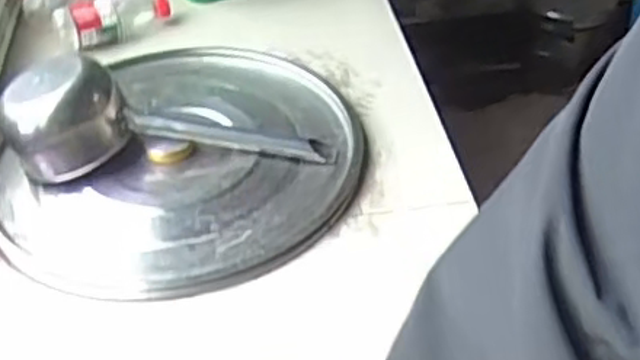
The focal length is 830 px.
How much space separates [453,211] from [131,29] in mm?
600

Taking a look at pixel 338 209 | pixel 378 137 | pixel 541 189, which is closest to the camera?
pixel 541 189

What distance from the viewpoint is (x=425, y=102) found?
3.483ft

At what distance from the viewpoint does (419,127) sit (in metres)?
1.02

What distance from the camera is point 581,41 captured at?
2.40 m

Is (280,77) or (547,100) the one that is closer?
(280,77)

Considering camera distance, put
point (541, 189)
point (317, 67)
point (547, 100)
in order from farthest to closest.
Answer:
point (547, 100)
point (317, 67)
point (541, 189)

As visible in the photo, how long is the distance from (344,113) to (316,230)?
20.7cm

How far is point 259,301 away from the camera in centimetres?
86.8

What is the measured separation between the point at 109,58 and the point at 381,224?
0.52 metres

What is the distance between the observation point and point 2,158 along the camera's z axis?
1.00m

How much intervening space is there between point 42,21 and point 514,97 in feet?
4.77

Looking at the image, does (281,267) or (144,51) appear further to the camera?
(144,51)

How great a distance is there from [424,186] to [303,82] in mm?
257

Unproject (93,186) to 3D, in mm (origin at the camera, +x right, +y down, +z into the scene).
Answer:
(-260, 7, 946)

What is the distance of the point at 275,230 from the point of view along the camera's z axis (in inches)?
35.35

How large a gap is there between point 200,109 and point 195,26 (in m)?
0.23

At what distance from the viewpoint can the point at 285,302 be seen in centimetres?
88.1

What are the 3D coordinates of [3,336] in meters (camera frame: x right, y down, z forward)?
(-0.332, 0.164, 0.853)

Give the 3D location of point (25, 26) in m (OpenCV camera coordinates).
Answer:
(-0.445, -0.232, 1.245)

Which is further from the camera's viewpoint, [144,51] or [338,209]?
[144,51]

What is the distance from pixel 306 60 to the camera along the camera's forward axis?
1.16 m

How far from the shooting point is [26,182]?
96.6cm
